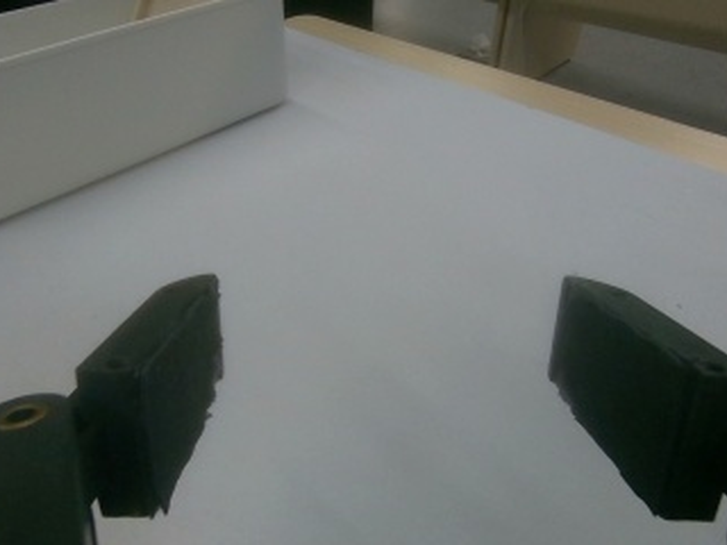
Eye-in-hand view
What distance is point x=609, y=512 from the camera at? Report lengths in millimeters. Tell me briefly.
Seen from the camera, point x=609, y=512 lies at a depth of 183mm.
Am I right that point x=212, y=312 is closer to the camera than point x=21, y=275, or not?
yes
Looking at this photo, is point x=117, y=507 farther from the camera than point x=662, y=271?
no
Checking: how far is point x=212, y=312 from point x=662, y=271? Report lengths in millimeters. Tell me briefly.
The 3D distance between point x=212, y=312 and point x=662, y=271 comes to 263mm.
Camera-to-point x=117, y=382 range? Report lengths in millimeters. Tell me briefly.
Point x=117, y=382 is at a depth of 61mm.
